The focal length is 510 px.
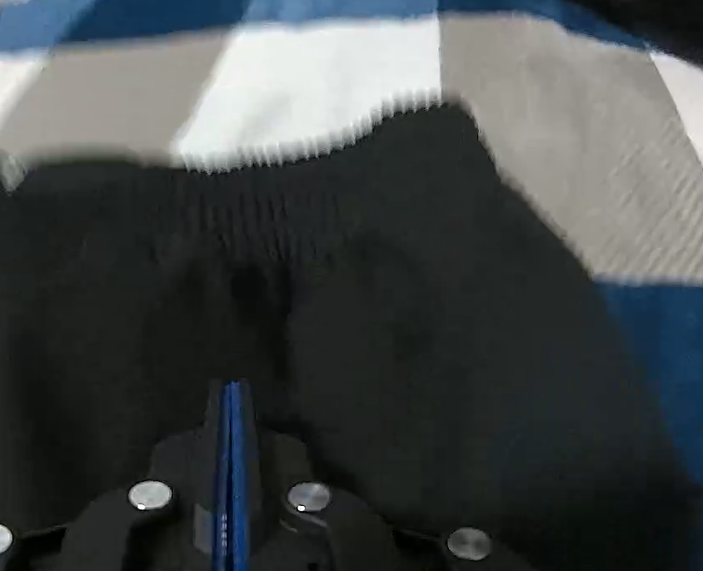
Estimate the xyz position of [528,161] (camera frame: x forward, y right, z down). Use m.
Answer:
(0.241, 0.091, -0.059)

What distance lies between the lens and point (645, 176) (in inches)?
9.38

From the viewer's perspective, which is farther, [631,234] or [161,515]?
[631,234]

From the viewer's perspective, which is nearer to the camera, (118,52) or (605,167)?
(605,167)

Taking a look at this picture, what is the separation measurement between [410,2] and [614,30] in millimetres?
159

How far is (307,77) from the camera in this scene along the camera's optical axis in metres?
0.283

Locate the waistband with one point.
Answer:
(276, 206)

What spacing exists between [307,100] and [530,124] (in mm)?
124

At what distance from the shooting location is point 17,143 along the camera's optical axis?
10.98 inches

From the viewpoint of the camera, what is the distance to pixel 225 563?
7.1 centimetres

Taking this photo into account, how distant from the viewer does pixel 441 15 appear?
1.024 ft

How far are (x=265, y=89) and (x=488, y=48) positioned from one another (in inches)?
5.62

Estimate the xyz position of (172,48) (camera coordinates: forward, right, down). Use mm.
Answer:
(316, -119, -168)

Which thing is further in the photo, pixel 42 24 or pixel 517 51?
pixel 42 24

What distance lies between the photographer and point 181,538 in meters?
0.072

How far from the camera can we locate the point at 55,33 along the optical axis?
1.171 feet

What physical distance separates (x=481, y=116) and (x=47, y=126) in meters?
0.273

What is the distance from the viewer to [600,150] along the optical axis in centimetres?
24.7
